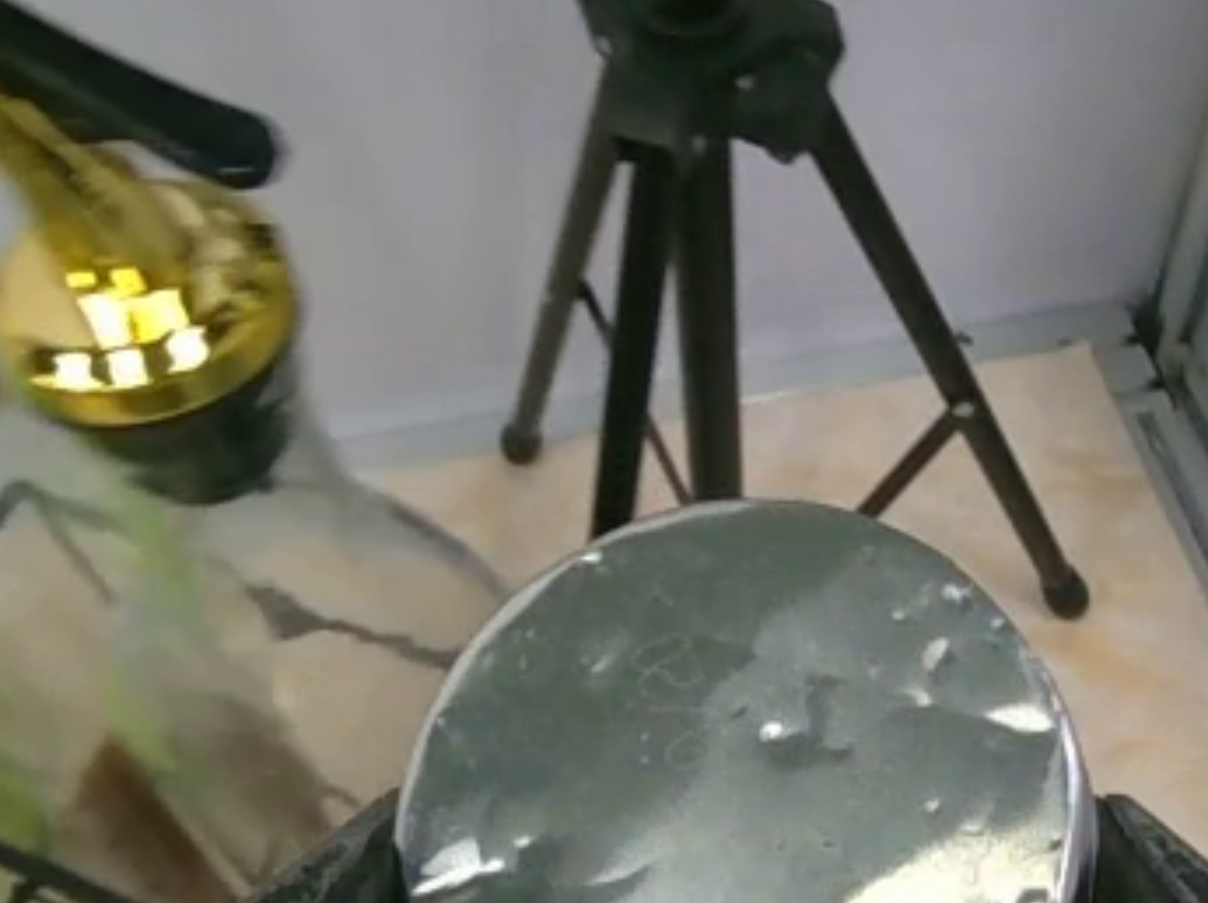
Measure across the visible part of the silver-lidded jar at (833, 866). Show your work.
True size ≈ 5.7 cm
Edge pixels: (397, 824), (1087, 891)
Size in pixels = √((1087 − 397)² + (891 − 824)²) = 693 px
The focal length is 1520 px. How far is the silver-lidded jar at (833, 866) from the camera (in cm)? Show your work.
Depth = focal length × true size ÷ size in pixels = 1520 × 5.7 ÷ 693 = 12.5 cm
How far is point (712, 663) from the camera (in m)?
0.131
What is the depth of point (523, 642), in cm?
13.3
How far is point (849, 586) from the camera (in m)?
0.133
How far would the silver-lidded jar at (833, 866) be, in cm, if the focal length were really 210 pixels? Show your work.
Depth = focal length × true size ÷ size in pixels = 210 × 5.7 ÷ 693 = 1.7 cm
